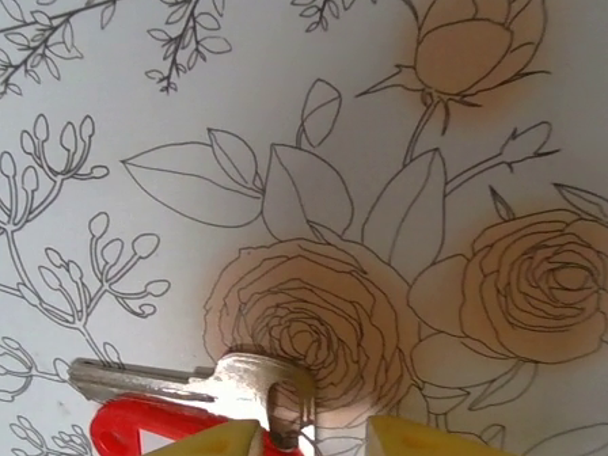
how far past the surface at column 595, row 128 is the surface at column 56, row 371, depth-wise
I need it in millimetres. approximately 39 millimetres
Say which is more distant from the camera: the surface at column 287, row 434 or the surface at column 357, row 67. the surface at column 287, row 434
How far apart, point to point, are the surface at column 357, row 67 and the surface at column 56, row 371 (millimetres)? approximately 88 millimetres
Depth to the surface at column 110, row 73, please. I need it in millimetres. approximately 89 millimetres
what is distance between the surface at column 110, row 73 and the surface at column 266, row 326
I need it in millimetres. approximately 51 millimetres
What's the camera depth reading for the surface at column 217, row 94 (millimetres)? approximately 85 millimetres
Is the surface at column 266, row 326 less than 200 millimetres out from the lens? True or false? true
